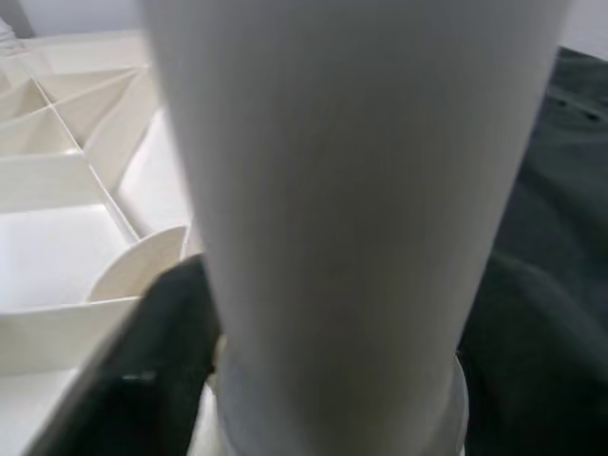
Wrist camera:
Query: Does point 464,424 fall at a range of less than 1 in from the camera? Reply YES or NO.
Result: NO
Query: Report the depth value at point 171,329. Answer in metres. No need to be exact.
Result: about 0.06 m
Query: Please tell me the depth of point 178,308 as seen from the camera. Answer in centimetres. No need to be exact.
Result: about 6 cm
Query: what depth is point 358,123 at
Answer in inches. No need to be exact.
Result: about 2 in
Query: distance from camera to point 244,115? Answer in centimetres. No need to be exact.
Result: about 5 cm
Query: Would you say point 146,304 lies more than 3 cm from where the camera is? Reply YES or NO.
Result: YES
